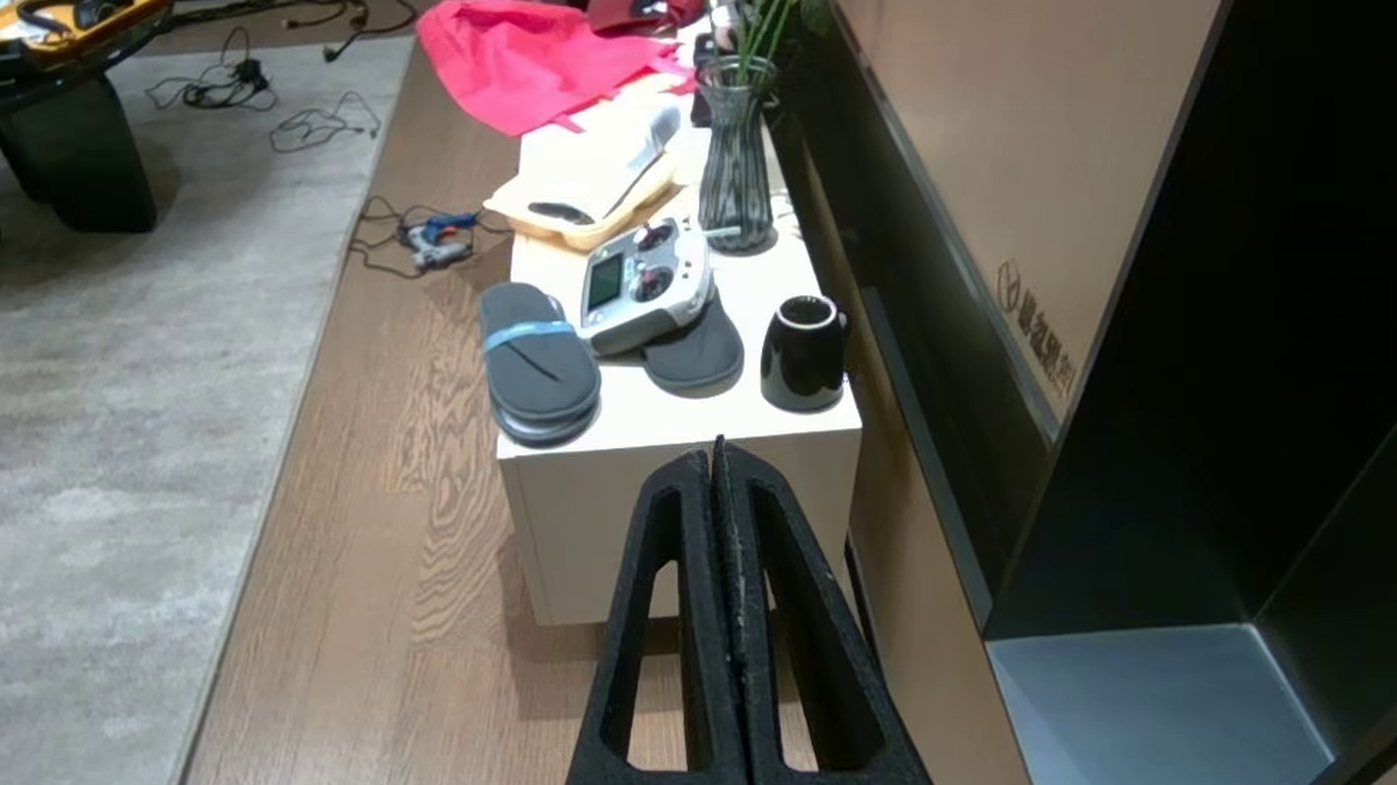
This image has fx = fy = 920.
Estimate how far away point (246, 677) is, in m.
1.260
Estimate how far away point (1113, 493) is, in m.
0.684
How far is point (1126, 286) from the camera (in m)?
0.557
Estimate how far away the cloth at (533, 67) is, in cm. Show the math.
Real span: about 36.7 cm
Edge pixels: (434, 67), (649, 67)
Span in the image = 649 - 434 = 215 px
Distance from the camera = focal length * real span / span in the image = 920 * 36.7 / 215 = 157.0 cm
